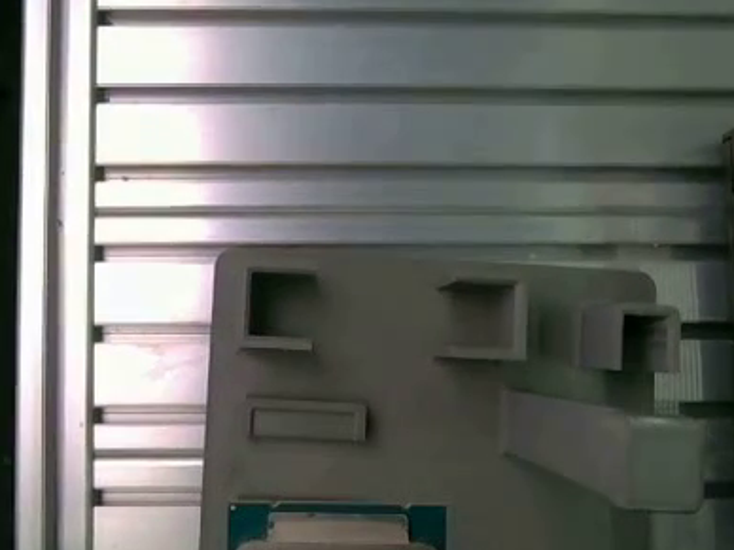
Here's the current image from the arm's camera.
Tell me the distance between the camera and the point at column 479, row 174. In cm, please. 38.7 centimeters
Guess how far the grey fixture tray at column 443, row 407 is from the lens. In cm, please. 36.8 centimeters
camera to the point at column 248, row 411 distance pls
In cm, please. 34.4 centimeters
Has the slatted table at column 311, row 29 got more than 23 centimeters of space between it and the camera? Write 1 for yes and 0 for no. 1
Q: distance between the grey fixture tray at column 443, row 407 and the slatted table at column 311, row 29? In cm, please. 20.0 centimeters
